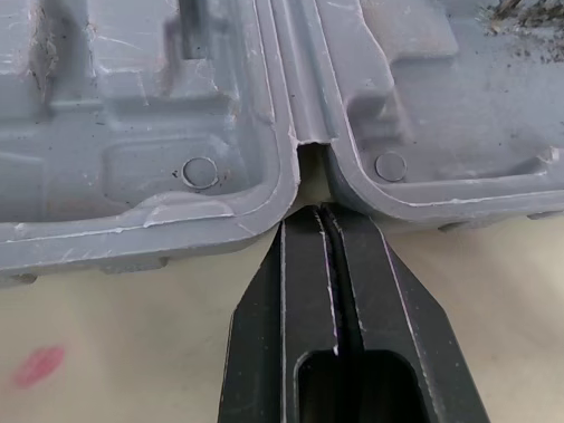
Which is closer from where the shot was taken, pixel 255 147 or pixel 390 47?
pixel 255 147

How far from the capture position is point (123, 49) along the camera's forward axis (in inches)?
3.54

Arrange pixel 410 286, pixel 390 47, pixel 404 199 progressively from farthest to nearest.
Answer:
pixel 390 47
pixel 404 199
pixel 410 286

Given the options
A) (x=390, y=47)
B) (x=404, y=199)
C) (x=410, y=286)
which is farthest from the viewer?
(x=390, y=47)

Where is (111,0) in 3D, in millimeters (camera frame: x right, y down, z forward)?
(-37, -46, 93)

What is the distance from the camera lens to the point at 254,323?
0.207 ft

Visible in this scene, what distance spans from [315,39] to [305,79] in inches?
0.40

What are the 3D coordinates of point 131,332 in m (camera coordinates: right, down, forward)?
(-0.031, 0.025, 0.091)

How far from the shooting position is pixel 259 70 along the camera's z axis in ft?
0.292

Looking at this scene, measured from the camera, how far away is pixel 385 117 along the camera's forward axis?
105mm

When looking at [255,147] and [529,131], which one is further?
[529,131]

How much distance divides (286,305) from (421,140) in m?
0.066

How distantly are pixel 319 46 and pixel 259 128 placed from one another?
2.3 centimetres

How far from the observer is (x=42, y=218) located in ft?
0.301

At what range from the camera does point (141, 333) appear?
0.300 feet

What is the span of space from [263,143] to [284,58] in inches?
0.81

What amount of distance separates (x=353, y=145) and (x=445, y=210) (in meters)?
0.022

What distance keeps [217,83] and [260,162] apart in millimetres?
28

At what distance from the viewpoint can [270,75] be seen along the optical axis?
0.089m

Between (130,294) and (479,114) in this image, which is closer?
(130,294)

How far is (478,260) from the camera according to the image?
0.372ft

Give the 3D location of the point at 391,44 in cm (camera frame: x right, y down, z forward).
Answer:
(2.9, -4.5, 11.6)

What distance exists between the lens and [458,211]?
0.085 m
